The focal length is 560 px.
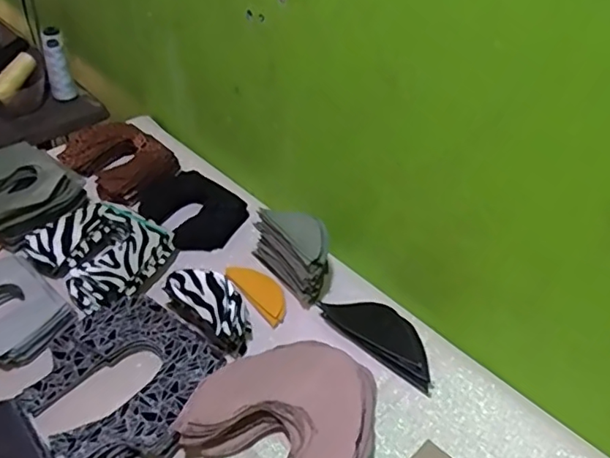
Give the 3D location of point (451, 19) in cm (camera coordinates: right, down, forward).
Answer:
(13.8, -19.7, 53.0)

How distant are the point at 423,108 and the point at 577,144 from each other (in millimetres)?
164

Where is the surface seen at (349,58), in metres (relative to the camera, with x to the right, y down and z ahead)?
(0.051, -0.196, 0.646)

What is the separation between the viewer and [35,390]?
0.621 m

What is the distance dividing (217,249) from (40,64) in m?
0.564

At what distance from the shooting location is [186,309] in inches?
27.76

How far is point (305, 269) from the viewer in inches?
28.10

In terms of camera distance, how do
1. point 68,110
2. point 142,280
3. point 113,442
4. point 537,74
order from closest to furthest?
point 537,74 → point 113,442 → point 142,280 → point 68,110

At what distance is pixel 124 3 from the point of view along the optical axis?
38.09 inches

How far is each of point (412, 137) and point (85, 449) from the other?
1.544 feet

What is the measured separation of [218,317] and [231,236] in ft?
0.666

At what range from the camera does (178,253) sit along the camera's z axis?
31.10 inches

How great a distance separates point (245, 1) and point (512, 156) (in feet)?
1.290

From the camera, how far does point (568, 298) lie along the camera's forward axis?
55.2 cm

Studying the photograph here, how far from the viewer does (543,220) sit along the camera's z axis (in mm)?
539

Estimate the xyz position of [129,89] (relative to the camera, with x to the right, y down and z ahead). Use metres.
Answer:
(-0.332, -0.264, 1.070)

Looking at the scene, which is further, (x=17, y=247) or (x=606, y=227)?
(x=17, y=247)

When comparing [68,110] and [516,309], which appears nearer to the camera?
[516,309]

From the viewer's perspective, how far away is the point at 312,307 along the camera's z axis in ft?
2.417

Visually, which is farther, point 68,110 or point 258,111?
point 68,110

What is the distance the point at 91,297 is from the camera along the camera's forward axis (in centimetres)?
70.4

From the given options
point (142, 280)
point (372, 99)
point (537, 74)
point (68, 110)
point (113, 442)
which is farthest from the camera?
point (68, 110)

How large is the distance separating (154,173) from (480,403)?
23.40 inches
